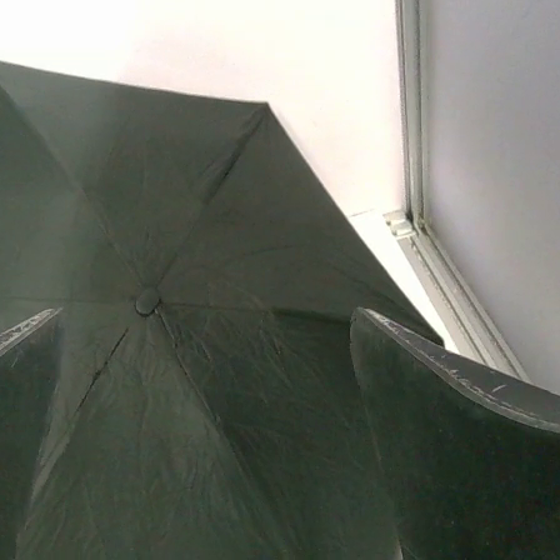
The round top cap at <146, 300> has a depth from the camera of 36.2 cm.
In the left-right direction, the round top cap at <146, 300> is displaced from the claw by 4.6 cm to the left.
